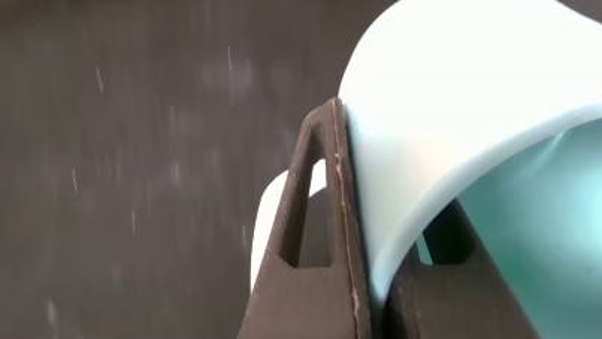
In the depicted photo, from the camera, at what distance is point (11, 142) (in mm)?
261

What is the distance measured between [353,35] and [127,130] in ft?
0.45

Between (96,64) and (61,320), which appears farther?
(61,320)

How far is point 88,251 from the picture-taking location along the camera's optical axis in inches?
10.99

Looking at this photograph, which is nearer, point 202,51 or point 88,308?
point 202,51

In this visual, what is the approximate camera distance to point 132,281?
0.29 meters

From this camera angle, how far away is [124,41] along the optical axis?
25.5cm

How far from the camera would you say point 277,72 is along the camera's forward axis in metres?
0.27

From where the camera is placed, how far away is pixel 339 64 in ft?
0.88

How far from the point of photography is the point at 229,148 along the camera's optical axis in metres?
0.28

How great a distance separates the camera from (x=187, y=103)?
0.874 ft

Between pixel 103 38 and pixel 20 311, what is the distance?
0.532 ft

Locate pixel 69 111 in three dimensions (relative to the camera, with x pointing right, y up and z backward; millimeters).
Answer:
(-125, 32, -261)

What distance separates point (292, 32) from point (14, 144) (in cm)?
16.2

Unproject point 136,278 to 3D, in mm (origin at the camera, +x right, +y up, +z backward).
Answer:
(-94, -62, -286)

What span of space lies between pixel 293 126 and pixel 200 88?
2.18 inches

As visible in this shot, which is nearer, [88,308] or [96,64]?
[96,64]
